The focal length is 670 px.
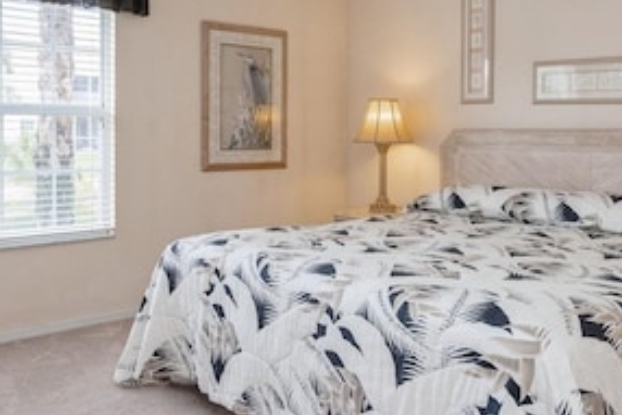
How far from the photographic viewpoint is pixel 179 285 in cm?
301

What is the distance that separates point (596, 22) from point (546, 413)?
270 cm

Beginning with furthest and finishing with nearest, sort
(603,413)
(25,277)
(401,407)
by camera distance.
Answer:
1. (25,277)
2. (401,407)
3. (603,413)

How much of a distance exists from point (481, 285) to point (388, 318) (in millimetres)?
301

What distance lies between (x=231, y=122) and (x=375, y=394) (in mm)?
2891

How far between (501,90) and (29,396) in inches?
120

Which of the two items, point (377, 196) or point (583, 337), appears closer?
point (583, 337)

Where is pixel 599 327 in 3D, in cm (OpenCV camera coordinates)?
(75, 31, 174)

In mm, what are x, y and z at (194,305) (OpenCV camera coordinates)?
(-485, 404, 2912)

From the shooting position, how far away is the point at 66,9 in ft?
12.8

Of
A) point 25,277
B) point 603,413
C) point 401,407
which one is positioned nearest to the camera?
point 603,413

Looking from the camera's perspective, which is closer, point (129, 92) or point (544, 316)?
point (544, 316)

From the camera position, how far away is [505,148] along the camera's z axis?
4031 millimetres

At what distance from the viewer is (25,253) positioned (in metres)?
3.89

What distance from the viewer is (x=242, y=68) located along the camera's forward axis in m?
4.61

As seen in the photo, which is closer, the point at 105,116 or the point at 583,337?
the point at 583,337

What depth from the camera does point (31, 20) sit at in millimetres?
3795

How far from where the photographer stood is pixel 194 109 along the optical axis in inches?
175

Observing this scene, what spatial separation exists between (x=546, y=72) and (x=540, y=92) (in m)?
0.12

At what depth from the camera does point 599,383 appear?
1.64 m

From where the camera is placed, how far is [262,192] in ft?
15.9

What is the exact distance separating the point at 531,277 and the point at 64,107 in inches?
114

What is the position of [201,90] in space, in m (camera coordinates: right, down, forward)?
(-0.72, -0.79, 4.44)
